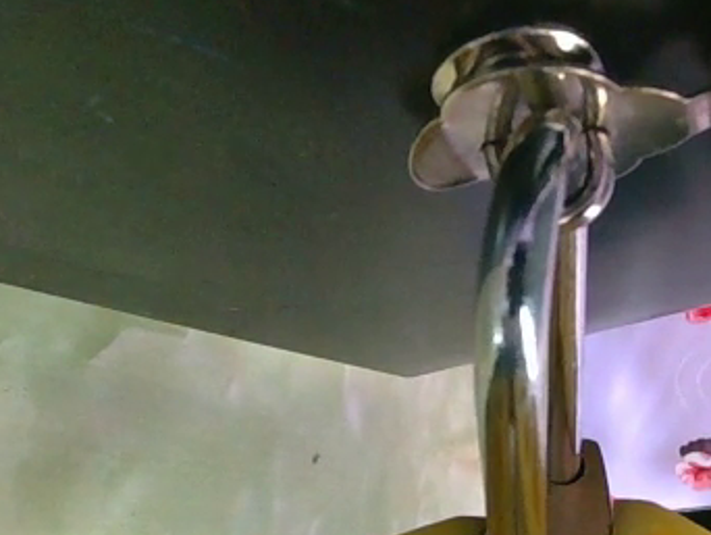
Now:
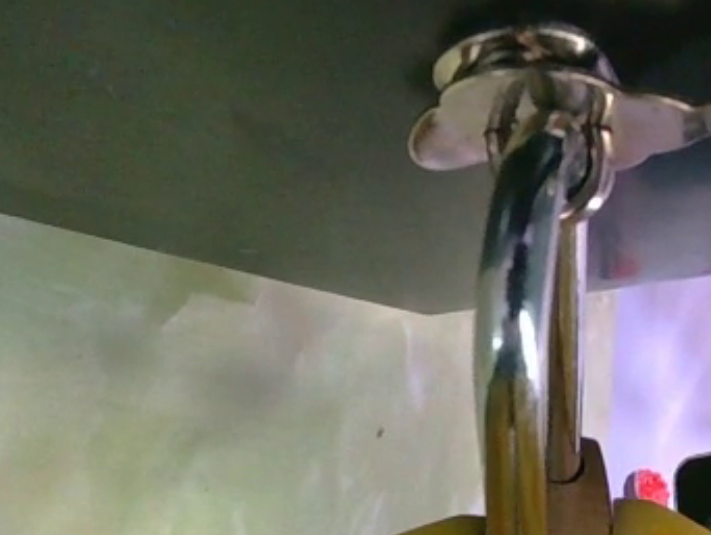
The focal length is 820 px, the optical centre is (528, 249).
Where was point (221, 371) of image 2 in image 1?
[151, 401]
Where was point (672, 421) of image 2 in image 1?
[628, 444]
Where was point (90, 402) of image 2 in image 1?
[18, 432]
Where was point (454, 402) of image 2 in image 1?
[394, 429]
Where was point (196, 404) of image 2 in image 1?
[125, 433]
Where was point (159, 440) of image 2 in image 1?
[87, 467]
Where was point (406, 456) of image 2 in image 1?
[343, 482]
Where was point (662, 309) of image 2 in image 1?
[617, 335]
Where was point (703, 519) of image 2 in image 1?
out of view
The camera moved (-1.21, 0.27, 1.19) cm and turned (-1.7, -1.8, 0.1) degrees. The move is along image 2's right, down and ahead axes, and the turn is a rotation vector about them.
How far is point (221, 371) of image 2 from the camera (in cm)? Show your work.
Match in image 1: (151, 401)
Lens distortion: small
With the camera's turn undone = (151, 401) rotated by (1.7, 1.8, -0.1) degrees = (184, 375)
Disparity in x = 184 - 221 = -37 px
Pixels from centre = 184 - 528 = -344 px
Depth = (focal length · move right - pixels from centre · move ahead) / disparity = (820 · (-1.21) - (-344) · 1.19) / (-37) = (-992.2 - (-409.36)) / (-37) = -582.84 / (-37) = 15.8 cm
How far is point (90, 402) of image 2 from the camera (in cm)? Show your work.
Match in image 1: (18, 432)
Lens distortion: small
With the camera's turn undone = (18, 432) rotated by (1.7, 1.8, -0.1) degrees = (56, 404)
Disparity in x = 56 - 90 = -34 px
Pixels from centre = 56 - 528 = -472 px
Depth = (focal length · move right - pixels from centre · move ahead) / disparity = (820 · (-1.21) - (-472) · 1.19) / (-34) = (-992.2 - (-561.68)) / (-34) = -430.52 / (-34) = 12.7 cm
